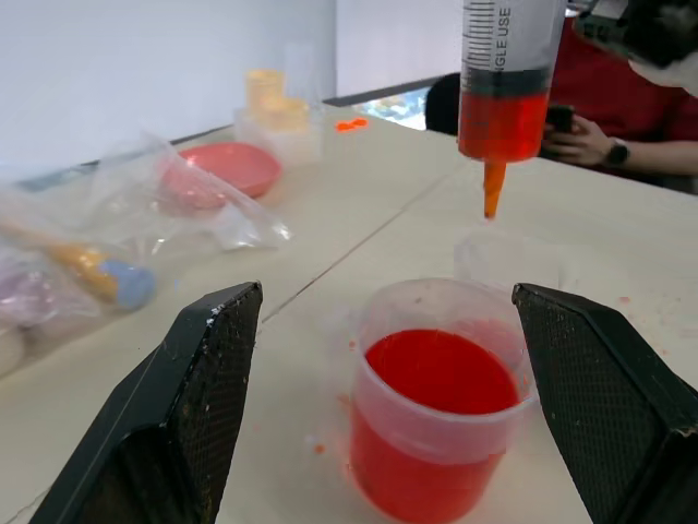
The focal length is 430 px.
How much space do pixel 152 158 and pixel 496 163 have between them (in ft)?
1.319

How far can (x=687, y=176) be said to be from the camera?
927mm

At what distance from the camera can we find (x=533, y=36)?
17.4 cm

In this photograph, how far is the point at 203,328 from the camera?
0.071 metres

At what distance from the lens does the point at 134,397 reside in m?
0.060

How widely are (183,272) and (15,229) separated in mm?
143

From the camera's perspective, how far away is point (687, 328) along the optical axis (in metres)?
0.368

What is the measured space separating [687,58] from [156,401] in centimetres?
22.4

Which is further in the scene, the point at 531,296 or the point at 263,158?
the point at 263,158

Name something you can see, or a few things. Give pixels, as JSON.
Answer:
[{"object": "pink dish", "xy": [228, 168]}, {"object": "seated person", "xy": [612, 121]}]

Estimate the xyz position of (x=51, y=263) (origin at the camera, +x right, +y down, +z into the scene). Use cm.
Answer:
(-23.1, 0.0, 33.1)

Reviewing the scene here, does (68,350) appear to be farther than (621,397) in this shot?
Yes

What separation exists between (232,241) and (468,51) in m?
0.297

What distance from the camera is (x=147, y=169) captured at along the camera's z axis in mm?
471

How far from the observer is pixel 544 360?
0.288ft

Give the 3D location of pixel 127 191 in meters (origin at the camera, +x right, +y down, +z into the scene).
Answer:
(-0.235, -0.077, 0.453)

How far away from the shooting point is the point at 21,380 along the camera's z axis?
0.299 m
